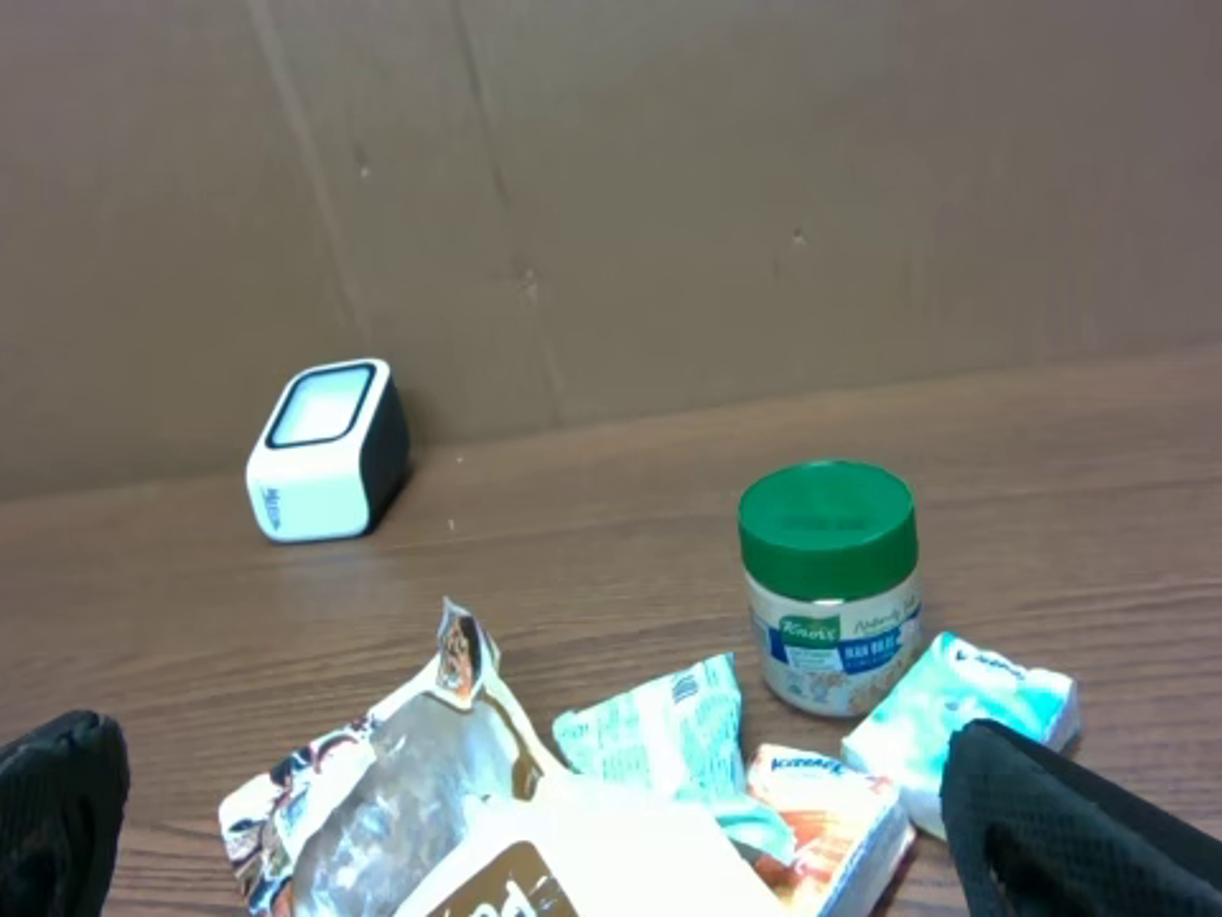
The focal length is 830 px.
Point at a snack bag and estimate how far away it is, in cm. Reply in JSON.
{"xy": [838, 803], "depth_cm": 26.4}
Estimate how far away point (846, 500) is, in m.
0.32
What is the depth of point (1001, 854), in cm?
8.5
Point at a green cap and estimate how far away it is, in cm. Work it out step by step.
Position in the image: (826, 513)
Endpoints: (739, 531), (915, 531)
Size in pixels = 915 − 739 = 176 px
True size ≈ 6.3 cm
Distance from the camera = focal length × true size / size in pixels = 830 × 6.3 / 176 = 29.7 cm
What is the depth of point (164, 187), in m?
0.65
